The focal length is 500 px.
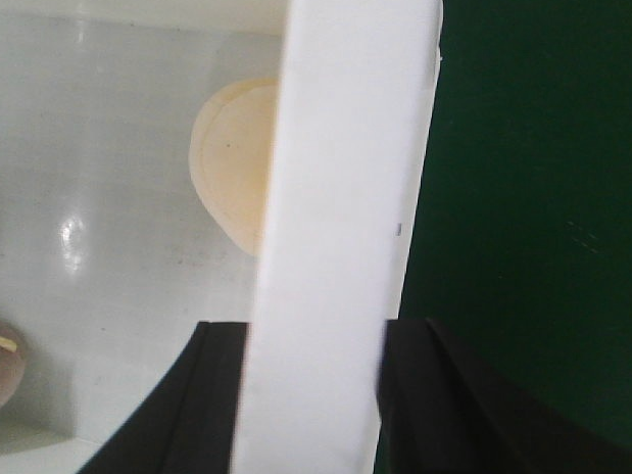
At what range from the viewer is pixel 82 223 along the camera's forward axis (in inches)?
12.75

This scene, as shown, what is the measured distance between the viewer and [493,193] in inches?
15.83

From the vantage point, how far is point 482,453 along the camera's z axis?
0.074m

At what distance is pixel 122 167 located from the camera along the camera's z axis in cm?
31.9

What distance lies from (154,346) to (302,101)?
0.268 metres

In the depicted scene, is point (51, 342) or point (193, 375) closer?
point (193, 375)

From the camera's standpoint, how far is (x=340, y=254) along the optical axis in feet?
0.261

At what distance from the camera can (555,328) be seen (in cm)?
37.9

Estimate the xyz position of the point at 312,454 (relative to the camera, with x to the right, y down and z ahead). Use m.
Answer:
(0.000, 0.032, 0.076)

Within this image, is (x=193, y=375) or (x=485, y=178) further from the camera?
(x=485, y=178)

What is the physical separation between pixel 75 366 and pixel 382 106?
306mm

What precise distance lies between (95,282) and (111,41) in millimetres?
153

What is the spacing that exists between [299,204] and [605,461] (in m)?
0.053

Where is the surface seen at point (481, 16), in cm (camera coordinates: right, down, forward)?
(12.4, -16.6, 37.7)

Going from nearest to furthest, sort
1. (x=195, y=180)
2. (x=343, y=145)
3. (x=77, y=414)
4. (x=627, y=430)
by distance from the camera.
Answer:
(x=343, y=145)
(x=195, y=180)
(x=77, y=414)
(x=627, y=430)

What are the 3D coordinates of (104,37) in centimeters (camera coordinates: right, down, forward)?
(-13.4, -12.7, 31.9)

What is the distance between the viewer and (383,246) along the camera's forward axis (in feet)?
0.262

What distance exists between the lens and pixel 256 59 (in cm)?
30.2

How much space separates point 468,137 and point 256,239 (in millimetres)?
230

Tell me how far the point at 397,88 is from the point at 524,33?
32.7cm

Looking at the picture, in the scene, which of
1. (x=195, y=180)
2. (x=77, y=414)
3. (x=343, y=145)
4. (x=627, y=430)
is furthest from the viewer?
(x=627, y=430)

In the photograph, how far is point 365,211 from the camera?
7.9 centimetres
